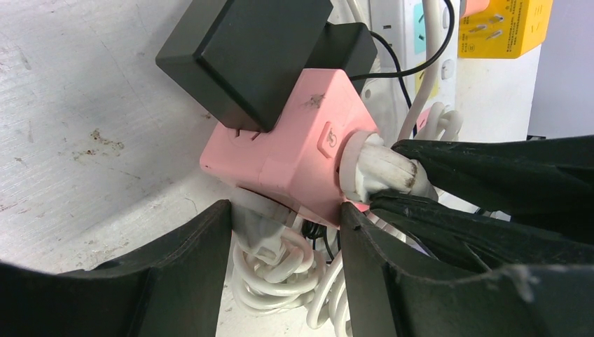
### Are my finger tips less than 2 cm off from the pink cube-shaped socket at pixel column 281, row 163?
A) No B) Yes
A)

